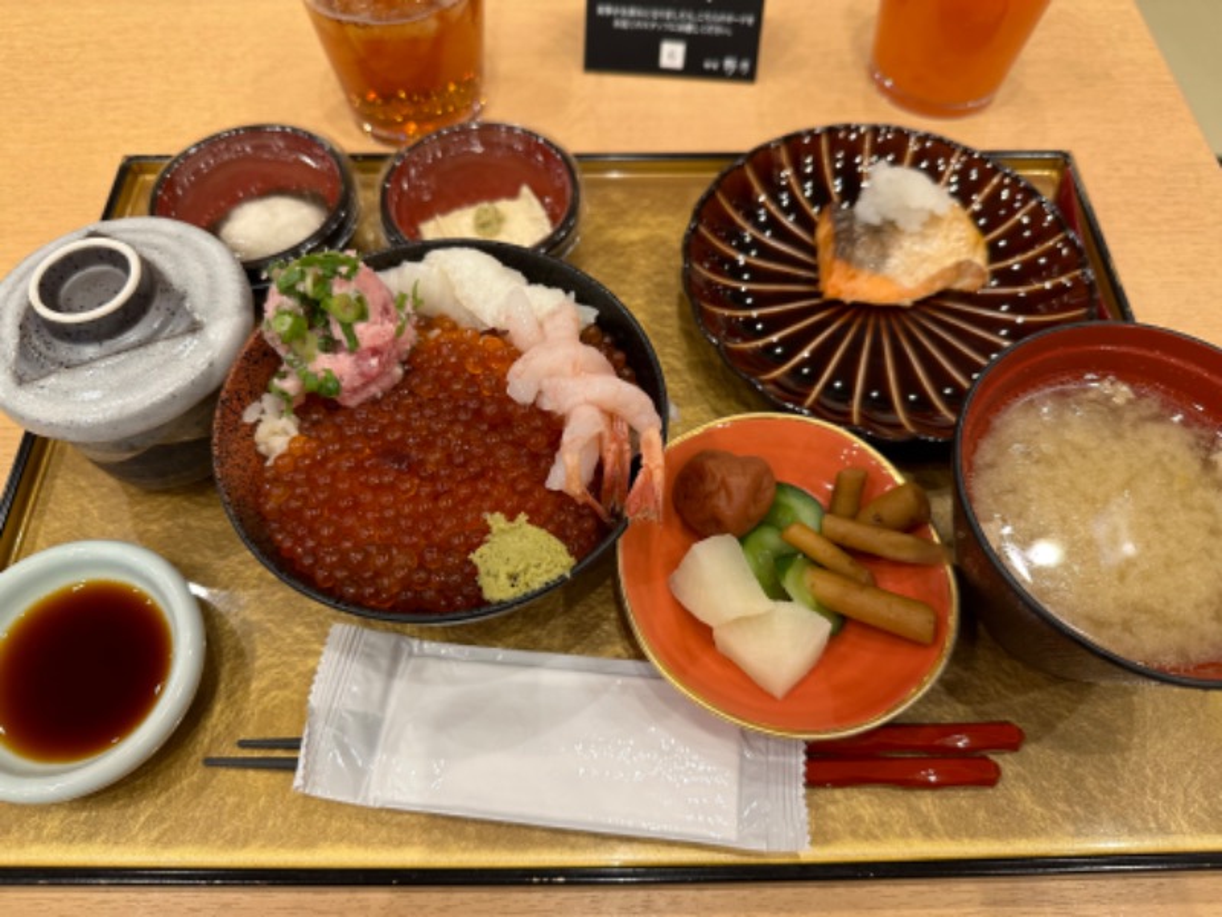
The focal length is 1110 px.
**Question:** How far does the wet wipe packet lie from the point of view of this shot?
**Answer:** 13.0 inches

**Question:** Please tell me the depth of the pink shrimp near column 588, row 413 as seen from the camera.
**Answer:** 13.2 inches

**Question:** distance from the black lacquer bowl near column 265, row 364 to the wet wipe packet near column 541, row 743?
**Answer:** 5.9 inches

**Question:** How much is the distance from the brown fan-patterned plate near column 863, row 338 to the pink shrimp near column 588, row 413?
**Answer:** 4.7 inches

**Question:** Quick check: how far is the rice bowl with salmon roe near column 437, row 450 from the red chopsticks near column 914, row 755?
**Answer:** 6.8 inches

